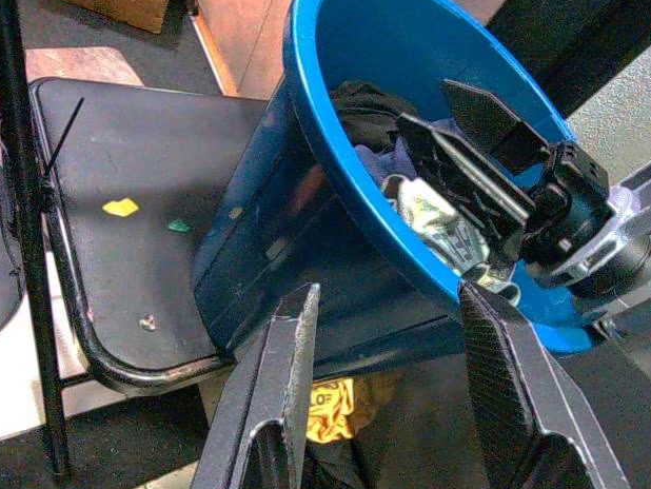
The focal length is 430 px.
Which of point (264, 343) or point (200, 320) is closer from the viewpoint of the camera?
point (264, 343)

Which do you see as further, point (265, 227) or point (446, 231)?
point (265, 227)

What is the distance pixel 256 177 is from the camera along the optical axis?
304mm

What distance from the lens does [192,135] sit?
56.6cm

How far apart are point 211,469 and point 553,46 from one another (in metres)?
0.531

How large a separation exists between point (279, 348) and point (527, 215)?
7.05 inches

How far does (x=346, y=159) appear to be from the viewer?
0.656 ft

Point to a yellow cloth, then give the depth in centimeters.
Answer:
(330, 404), 83.7 centimeters

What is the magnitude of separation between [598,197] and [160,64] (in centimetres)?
118.5

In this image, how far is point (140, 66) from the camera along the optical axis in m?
1.092

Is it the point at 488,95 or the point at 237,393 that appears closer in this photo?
the point at 237,393

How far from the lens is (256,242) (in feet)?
1.060

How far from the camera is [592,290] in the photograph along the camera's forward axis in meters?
0.238

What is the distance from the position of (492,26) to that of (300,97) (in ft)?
1.327

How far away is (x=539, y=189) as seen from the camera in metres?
0.225

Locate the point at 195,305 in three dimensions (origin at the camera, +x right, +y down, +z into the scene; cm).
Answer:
(-13.3, 6.2, 43.8)

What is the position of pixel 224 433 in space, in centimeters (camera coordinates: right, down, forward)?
(-1.6, 3.1, 6.8)

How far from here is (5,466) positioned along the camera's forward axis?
2.036ft
